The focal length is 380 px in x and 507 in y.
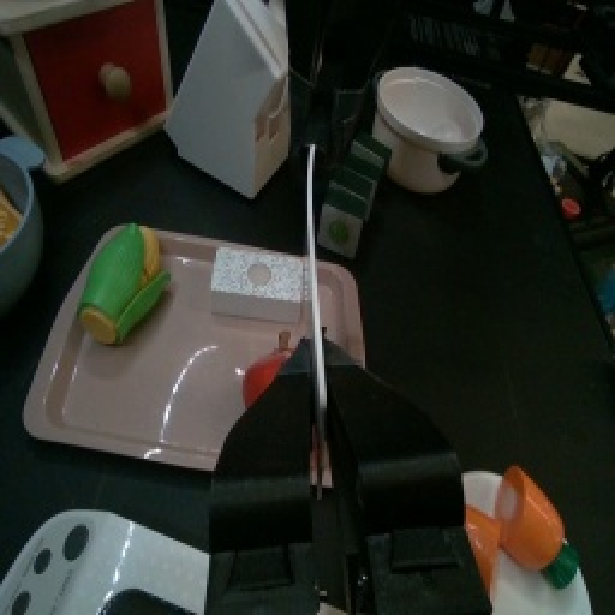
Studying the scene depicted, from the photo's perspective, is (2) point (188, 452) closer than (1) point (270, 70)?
Yes

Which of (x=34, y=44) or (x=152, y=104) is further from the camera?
(x=152, y=104)

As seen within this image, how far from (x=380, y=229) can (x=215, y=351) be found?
7.30 inches

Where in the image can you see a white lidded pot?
[436,121]

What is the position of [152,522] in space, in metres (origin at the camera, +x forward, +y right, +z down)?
(0.228, -0.095, 0.097)

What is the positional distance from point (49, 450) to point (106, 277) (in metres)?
0.09

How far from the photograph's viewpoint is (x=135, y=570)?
0.18m

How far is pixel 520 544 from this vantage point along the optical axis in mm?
229

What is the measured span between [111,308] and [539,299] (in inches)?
14.38

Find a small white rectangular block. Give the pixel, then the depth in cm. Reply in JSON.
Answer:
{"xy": [260, 279], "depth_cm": 29.5}

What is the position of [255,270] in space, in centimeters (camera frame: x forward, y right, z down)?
(29.5, -4.1, -2.3)

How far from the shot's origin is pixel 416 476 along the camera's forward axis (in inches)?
2.90

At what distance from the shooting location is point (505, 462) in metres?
0.28

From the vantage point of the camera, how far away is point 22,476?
0.23 meters

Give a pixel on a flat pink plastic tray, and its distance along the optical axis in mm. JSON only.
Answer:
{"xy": [97, 397], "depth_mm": 257}

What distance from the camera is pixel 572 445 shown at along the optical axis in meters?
0.29

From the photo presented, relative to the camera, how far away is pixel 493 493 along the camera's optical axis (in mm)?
257

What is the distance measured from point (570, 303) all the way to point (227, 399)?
0.32m

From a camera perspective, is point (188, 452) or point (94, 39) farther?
point (94, 39)

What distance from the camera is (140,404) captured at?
0.847 ft
